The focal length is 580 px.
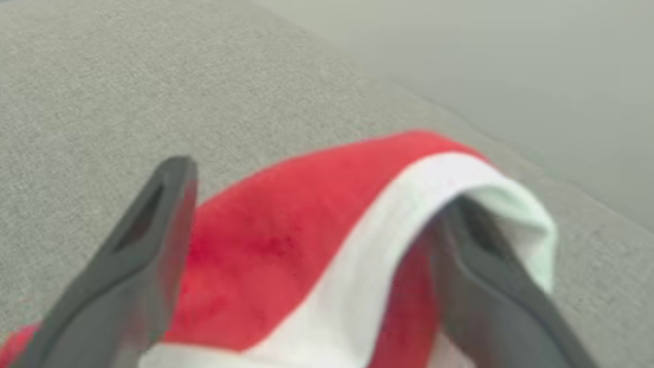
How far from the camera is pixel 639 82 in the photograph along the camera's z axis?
0.517 metres

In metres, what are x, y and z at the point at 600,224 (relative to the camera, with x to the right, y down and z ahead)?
(0.144, 0.021, 0.310)

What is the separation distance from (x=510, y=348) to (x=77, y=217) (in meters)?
0.246

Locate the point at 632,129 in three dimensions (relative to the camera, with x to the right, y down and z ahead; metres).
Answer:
(0.285, -0.052, 0.542)

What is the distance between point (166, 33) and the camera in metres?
0.417

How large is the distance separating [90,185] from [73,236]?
35mm

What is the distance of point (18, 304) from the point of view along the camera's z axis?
23.8 centimetres

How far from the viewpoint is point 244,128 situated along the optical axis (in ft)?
1.098

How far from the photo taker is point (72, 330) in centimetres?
7.1

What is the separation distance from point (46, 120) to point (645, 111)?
49.4 cm

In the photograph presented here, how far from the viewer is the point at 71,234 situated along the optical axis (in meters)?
0.266

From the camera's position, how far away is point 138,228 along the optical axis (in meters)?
0.089

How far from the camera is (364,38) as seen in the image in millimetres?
776

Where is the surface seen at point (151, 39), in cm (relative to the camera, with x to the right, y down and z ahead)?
(-12.8, -10.5, 40.9)

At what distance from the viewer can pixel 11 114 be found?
1.092ft

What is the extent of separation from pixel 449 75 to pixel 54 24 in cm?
44.0

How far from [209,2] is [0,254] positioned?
29.4cm

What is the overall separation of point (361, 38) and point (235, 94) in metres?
0.457
